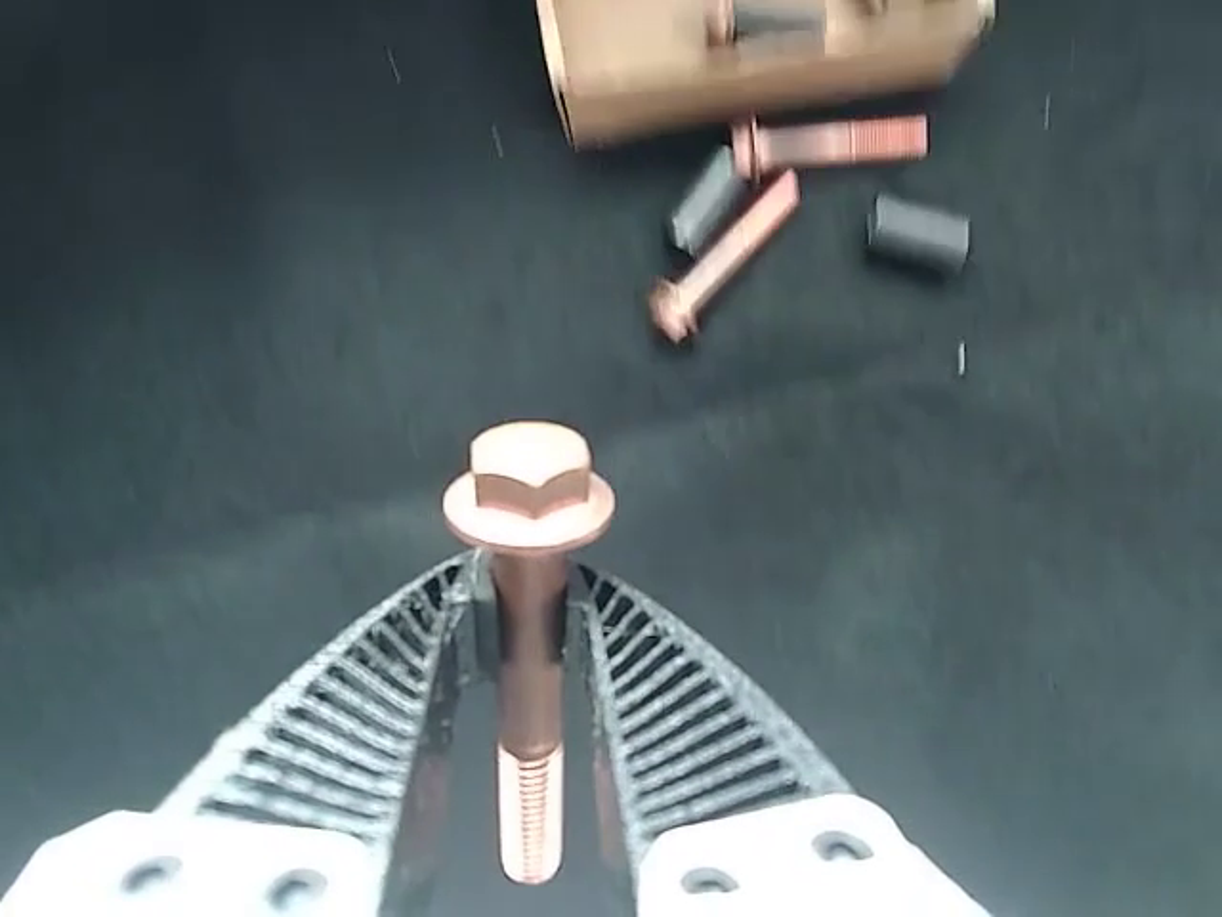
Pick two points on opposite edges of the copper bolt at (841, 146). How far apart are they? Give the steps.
Actual size ≈ 7.5 cm
Edges: (736, 150), (927, 144)
Size in pixels = √((927 - 736)² + (150 - 144)²) = 191 px
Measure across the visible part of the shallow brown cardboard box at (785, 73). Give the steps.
Actual size ≈ 15.3 cm
Edges: (550, 73), (951, 73)
Size in pixels = 951 - 550 = 401 px
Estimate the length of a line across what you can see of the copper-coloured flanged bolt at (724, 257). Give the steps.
Actual size ≈ 7.8 cm
Edges: (657, 325), (796, 186)
Size in pixels = √((796 - 657)² + (325 - 186)²) = 197 px
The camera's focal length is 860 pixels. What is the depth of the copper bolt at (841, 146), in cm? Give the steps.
Distance = focal length · actual size / size in pixels = 860 · 7.5 / 191 = 33.8 cm
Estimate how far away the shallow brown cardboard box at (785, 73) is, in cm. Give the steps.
Distance = focal length · actual size / size in pixels = 860 · 15.3 / 401 = 32.8 cm
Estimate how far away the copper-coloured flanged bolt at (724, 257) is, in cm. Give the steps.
Distance = focal length · actual size / size in pixels = 860 · 7.8 / 197 = 34.1 cm
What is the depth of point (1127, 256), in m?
0.328
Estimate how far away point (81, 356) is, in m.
0.348
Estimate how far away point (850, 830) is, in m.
0.079
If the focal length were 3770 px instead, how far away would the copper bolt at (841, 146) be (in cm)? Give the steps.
Distance = focal length · actual size / size in pixels = 3770 · 7.5 / 191 = 148.0 cm
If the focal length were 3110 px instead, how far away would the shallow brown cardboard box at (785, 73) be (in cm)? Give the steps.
Distance = focal length · actual size / size in pixels = 3110 · 15.3 / 401 = 118.7 cm
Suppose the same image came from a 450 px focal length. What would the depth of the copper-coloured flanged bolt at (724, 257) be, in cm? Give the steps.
Distance = focal length · actual size / size in pixels = 450 · 7.8 / 197 = 17.8 cm
